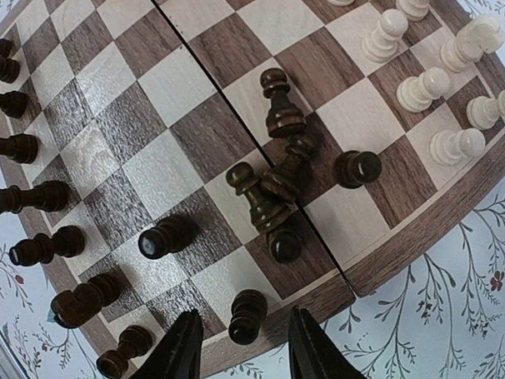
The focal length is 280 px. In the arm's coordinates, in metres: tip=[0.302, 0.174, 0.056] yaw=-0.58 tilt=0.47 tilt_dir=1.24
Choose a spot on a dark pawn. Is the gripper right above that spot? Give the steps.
Dark pawn: at (67, 243)
Where the gripper would land: (243, 321)
Error right in the image ≈ -0.089 m
Error up in the image ≈ 0.022 m
Image right, in the arm's axes = (cos(yaw), sin(yaw)) = (cos(-0.58), sin(-0.58)) = (0.836, -0.548)
Image up, in the arm's axes = (-sin(yaw), cos(yaw)) = (0.548, 0.836)
Move = error right · image right + error up · image up = -0.089 · (0.836, -0.548) + 0.022 · (0.548, 0.836) = (-0.062, 0.067) m
New position = tip + move = (0.302, 0.174) + (-0.062, 0.067) = (0.240, 0.241) m
Distance to move = √((-0.062)² + 0.067²) = 0.091 m
Lined up (within 0.02 m)? 0.091 ≥ 0.02, so no
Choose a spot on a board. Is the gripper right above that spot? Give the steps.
Board: at (148, 104)
Where the gripper would land: (243, 321)
Error right in the image ≈ -0.045 m
Error up in the image ≈ 0.087 m
Image right, in the arm's axes = (cos(yaw), sin(yaw)) = (cos(-0.58), sin(-0.58)) = (0.836, -0.548)
Image up, in the arm's axes = (-sin(yaw), cos(yaw)) = (0.548, 0.836)
Move = error right · image right + error up · image up = -0.045 · (0.836, -0.548) + 0.087 · (0.548, 0.836) = (0.010, 0.097) m
New position = tip + move = (0.302, 0.174) + (0.010, 0.097) = (0.312, 0.271) m
Distance to move = √(0.010² + 0.097²) = 0.098 m
Lined up (within 0.02 m)? 0.098 ≥ 0.02, so no
